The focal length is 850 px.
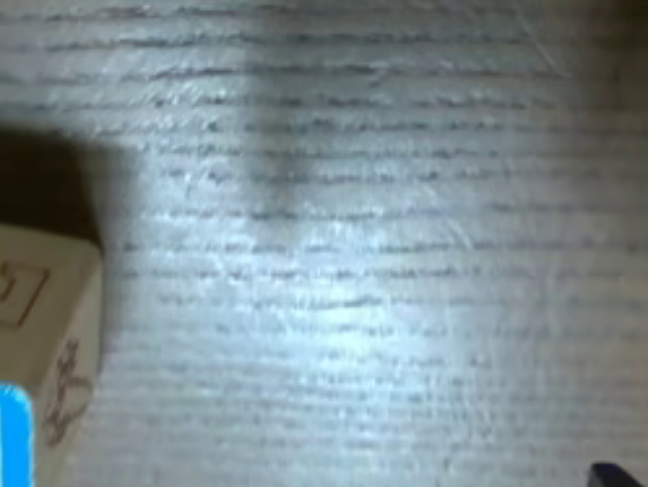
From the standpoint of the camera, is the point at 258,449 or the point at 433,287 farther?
the point at 258,449

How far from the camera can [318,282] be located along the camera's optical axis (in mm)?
121

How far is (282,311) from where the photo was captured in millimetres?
124

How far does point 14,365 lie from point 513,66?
0.068 m

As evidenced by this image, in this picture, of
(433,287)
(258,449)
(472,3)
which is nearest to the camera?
(472,3)

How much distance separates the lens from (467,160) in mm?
109

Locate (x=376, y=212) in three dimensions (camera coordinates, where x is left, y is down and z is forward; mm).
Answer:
(-7, -4, 114)

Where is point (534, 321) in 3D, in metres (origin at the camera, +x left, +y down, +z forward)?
(-0.031, 0.011, 0.122)

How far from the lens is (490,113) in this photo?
105mm

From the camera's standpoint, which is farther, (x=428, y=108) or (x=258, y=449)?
(x=258, y=449)

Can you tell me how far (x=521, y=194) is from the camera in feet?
0.363

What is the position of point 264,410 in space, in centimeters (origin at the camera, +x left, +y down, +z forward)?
(0.9, 2.6, 13.5)

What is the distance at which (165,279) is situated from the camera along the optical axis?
0.401 feet

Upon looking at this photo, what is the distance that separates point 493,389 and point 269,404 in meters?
0.035

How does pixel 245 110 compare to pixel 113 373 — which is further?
pixel 113 373

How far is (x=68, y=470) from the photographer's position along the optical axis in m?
0.146

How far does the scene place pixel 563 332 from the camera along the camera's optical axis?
0.402ft

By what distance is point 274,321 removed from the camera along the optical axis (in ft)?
0.410

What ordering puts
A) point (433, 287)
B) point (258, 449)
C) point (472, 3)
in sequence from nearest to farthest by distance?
point (472, 3)
point (433, 287)
point (258, 449)

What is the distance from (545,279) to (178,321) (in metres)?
0.054

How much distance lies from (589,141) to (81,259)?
0.226 ft

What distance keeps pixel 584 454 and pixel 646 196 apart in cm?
4.8

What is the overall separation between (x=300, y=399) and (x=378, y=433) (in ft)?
0.046
